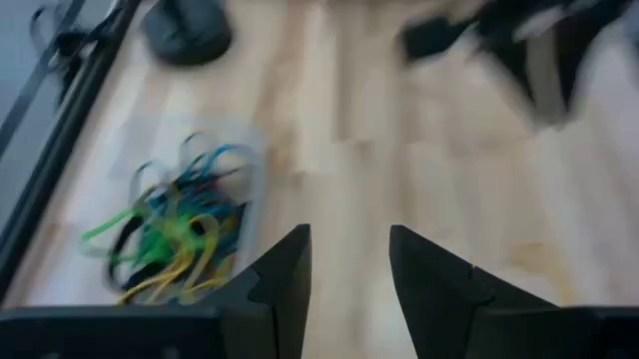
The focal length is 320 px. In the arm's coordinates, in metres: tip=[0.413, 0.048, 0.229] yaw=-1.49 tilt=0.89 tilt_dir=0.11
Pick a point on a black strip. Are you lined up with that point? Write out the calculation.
Black strip: pixel (21, 227)
Where the gripper would land if lowered straight down: (341, 325)
Offset right in the image ≈ -0.329 m
Offset up in the image ≈ 0.090 m
Image right, in the arm's axes = (cos(yaw), sin(yaw)) = (cos(-1.49), sin(-1.49)) = (0.081, -0.997)
Image up, in the arm's axes = (-sin(yaw), cos(yaw)) = (0.997, 0.081)
Move = offset right × image right + offset up × image up = -0.329 × (0.081, -0.997) + 0.090 × (0.997, 0.081) = (0.063, 0.335) m
New position = tip + move = (0.413, 0.048) + (0.063, 0.335) = (0.476, 0.383) m
Length of the move = √(0.063² + 0.335²) = 0.341 m
Lined up (within 0.02 m)? 0.341 ≥ 0.02, so no
